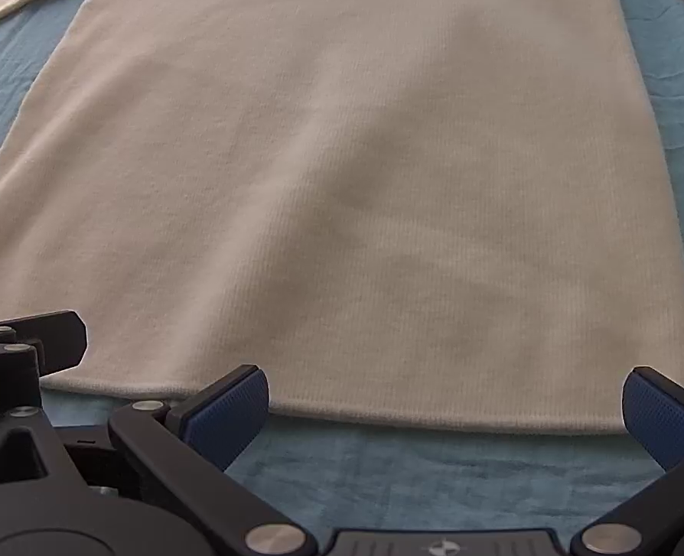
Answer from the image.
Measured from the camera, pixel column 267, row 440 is 21.4 cm away.
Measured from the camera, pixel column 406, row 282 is 22.7 cm away.
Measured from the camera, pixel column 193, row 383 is 22.0 cm away.
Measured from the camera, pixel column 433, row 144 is 25.4 cm away.
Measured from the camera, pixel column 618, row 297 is 20.5 cm away.
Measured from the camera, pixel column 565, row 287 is 21.2 cm away.
